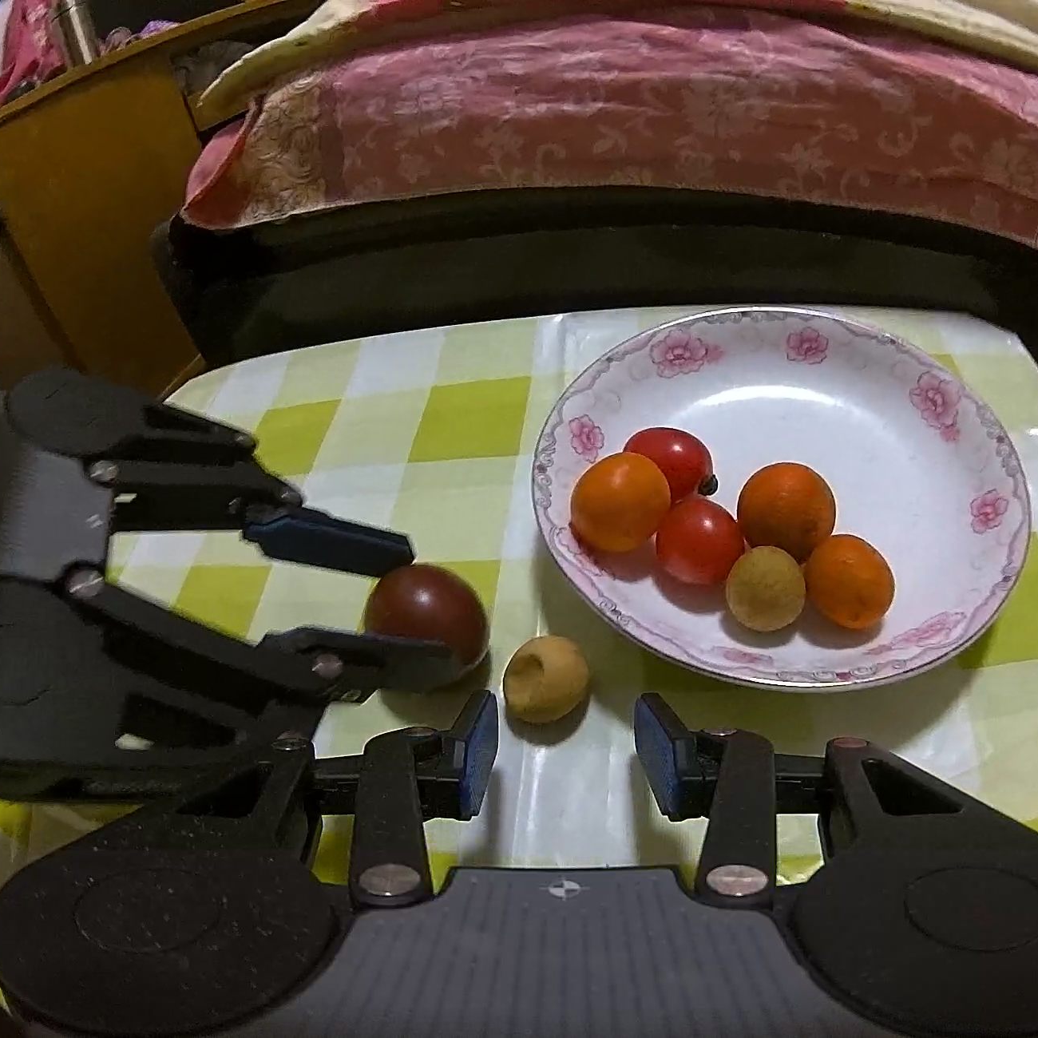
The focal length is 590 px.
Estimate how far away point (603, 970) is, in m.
0.04
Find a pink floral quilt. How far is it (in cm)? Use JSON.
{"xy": [722, 99], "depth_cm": 22.2}
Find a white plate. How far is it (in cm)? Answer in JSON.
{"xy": [921, 470], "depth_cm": 20.4}
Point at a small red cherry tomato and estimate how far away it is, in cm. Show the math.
Location: (699, 542)
Edge pixels: (675, 577), (723, 507)
Span in pixels = sqrt((723 - 675)^2 + (577 - 507)^2) = 85 px
Physical span: about 2.7 cm
Distance from the camera = focal length * physical span / span in pixels = 590 * 2.7 / 85 = 18.7 cm
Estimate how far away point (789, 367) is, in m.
0.25
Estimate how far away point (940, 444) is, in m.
0.20
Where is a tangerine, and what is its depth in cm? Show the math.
Location: (620, 502)
Edge pixels: (592, 547), (646, 456)
Span in pixels = sqrt((646 - 592)^2 + (547 - 456)^2) = 106 px
Physical span: about 3.4 cm
Distance from the camera = focal length * physical span / span in pixels = 590 * 3.4 / 106 = 18.9 cm
